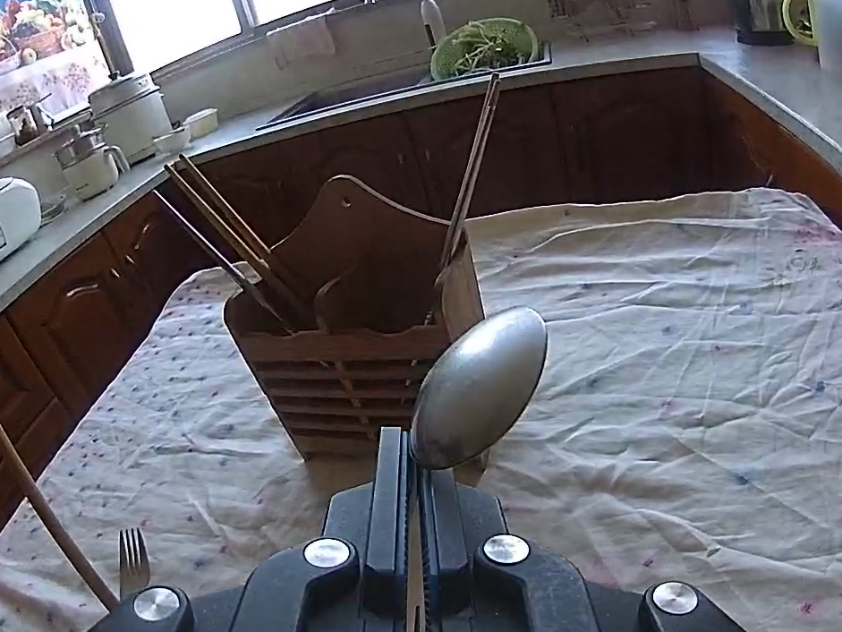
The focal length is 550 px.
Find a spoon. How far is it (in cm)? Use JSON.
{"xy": [475, 390], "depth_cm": 10.3}
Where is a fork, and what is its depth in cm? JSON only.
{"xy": [132, 544], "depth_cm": 34.2}
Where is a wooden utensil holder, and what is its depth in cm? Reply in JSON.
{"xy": [361, 257], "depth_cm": 35.2}
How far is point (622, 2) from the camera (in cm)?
130.1
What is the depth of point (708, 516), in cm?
26.0
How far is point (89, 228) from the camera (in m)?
1.176
